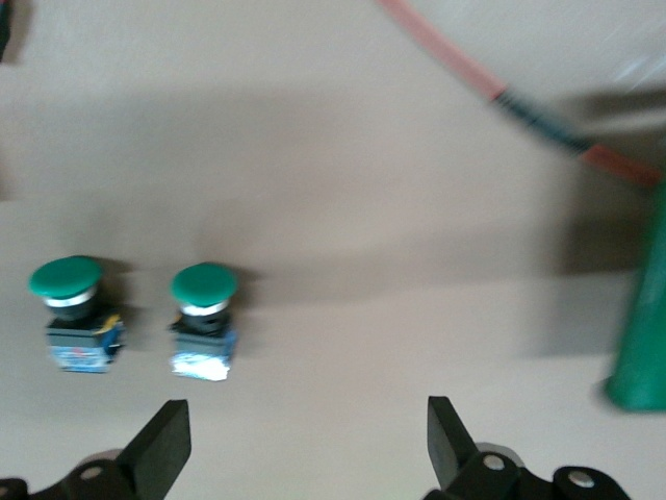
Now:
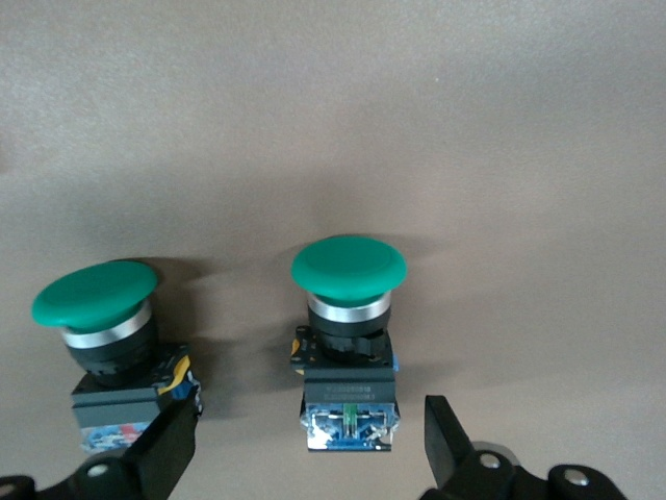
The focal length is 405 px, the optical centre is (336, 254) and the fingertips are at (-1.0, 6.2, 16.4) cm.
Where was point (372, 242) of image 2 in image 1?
[220, 271]
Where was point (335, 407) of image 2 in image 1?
[192, 355]
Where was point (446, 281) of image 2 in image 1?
[267, 295]
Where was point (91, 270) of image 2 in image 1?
[62, 262]
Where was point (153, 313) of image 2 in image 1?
[97, 289]
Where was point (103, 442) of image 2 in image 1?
[62, 355]
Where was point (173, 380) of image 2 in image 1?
[105, 327]
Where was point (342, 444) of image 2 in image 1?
[196, 375]
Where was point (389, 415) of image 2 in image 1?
[221, 363]
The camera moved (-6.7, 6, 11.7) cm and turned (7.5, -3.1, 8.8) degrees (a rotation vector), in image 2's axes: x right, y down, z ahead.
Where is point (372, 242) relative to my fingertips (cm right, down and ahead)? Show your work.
In image 1: (220, 271)
Lens distortion: small
Without the rotation = (220, 271) rotated by (-7.5, 3.1, -8.8) degrees = (250, 340)
Shift in x = 250 - 372 = -122 px
Pixels from centre = 250 - 336 = -86 px
Depth = (focal length * move right - pixels from centre * move ahead) / shift = (405 * (-6.7) - (-86) * 11.7) / (-122) = (-2713.5 - (-1006.2)) / (-122) = -1707.3 / (-122) = 14.0 cm
Right of the camera = (x - centre x) * depth / focal length = (372 - 336) * 14.0 / 405 = 1.2 cm
Down from the camera = (y - centre y) * depth / focal length = (242 - 254) * 14.0 / 405 = -0.4 cm
From the fingertips = (right, down, depth) - fingertips = (1.2, -0.4, 14.0) - (-1.0, 6.2, 16.4) = (2.2, -6.6, -2.4) cm
Between the fingers? no
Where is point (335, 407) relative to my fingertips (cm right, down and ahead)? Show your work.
In image 1: (192, 355)
Lens distortion: small
Without the rotation = (192, 355) rotated by (-7.5, 3.1, -8.8) degrees = (232, 431)
Shift in x = 232 - 335 = -103 px
Pixels from centre = 232 - 336 = -104 px
Depth = (focal length * move right - pixels from centre * move ahead) / shift = (405 * (-6.7) - (-104) * 11.7) / (-103) = (-2713.5 - (-1216.8)) / (-103) = -1496.7 / (-103) = 14.5 cm
Right of the camera = (x - centre x) * depth / focal length = (335 - 336) * 14.5 / 405 = 0.0 cm
Down from the camera = (y - centre y) * depth / focal length = (407 - 254) * 14.5 / 405 = 5.5 cm
From the fingertips = (right, down, depth) - fingertips = (0.0, 5.5, 14.5) - (-1.0, 6.2, 16.4) = (1.0, -0.7, -1.9) cm
Between the fingers? yes
